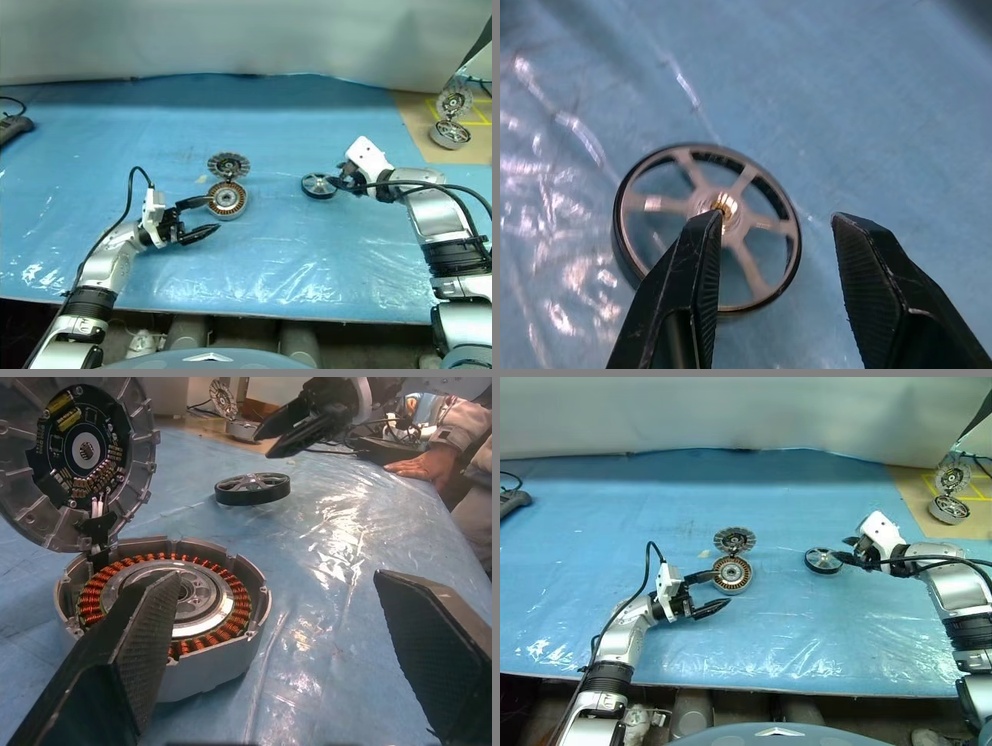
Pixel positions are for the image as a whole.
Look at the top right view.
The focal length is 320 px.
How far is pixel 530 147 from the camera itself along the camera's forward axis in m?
0.152

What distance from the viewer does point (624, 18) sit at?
0.664 feet

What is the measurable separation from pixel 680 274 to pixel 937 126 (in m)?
0.235

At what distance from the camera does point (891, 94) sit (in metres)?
0.236

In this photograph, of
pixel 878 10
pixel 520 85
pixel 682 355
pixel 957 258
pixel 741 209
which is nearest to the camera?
pixel 682 355

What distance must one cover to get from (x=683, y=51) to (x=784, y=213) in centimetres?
12.6

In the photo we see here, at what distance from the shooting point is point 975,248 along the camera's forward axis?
0.197 metres

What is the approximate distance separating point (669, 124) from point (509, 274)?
0.334ft

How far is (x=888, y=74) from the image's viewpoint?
0.244 m

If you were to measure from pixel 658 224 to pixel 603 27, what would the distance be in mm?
136

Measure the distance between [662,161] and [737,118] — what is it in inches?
2.39

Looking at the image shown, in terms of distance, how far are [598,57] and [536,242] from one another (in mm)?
113

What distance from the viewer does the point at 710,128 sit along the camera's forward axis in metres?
0.183

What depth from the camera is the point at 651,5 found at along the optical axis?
213 mm

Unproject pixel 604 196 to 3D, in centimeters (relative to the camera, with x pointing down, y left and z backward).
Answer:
(0.6, 6.6, -14.8)

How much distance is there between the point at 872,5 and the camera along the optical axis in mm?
278

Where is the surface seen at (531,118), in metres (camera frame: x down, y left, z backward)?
(-0.034, 0.109, -0.159)

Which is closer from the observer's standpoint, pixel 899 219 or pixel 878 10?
pixel 899 219

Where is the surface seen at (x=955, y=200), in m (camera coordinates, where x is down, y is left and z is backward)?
(0.011, -0.136, -0.209)

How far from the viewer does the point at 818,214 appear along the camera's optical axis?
17.6 cm

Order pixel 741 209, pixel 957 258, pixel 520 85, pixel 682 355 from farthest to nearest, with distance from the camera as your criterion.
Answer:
pixel 957 258, pixel 520 85, pixel 741 209, pixel 682 355

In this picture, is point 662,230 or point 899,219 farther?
point 899,219

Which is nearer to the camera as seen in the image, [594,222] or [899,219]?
[594,222]
